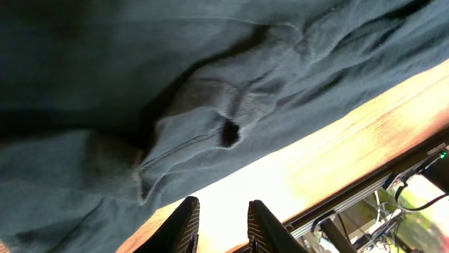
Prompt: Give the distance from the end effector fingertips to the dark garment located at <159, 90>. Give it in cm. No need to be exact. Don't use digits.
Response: six centimetres

